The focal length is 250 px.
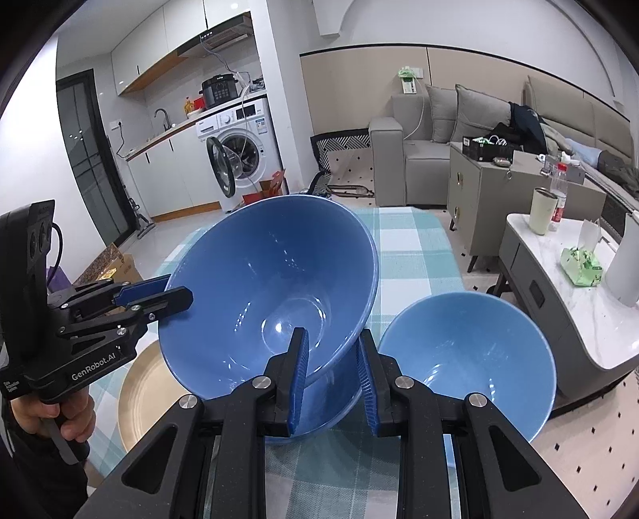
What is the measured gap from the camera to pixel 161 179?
1849 mm

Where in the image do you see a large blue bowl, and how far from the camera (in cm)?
(272, 288), 22.3 cm

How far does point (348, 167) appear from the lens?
2.042m

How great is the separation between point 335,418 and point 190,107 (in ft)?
8.765

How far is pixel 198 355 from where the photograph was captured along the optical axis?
0.510 feet

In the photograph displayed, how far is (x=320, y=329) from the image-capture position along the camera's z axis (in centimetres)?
19.1

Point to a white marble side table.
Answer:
(599,304)

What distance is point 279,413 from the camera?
67 mm

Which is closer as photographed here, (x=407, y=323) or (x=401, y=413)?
(x=401, y=413)

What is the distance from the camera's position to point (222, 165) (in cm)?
156.4

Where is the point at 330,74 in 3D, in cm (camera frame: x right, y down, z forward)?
(-0.7, -164.8, 148.5)

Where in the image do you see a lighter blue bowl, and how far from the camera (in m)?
(467, 359), 0.223 m

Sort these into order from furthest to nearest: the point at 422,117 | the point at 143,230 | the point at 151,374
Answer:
1. the point at 143,230
2. the point at 422,117
3. the point at 151,374

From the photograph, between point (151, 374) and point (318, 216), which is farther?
point (151, 374)

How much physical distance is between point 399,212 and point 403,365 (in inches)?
16.16

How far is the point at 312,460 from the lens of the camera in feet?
0.639

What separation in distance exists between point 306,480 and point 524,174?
0.983m

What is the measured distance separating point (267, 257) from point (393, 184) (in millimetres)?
1319

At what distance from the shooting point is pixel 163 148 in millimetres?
1611

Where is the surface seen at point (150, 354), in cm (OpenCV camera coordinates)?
(-26.7, 11.5, 27.7)

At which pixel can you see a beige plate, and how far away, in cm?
[140,391], 25.0 cm
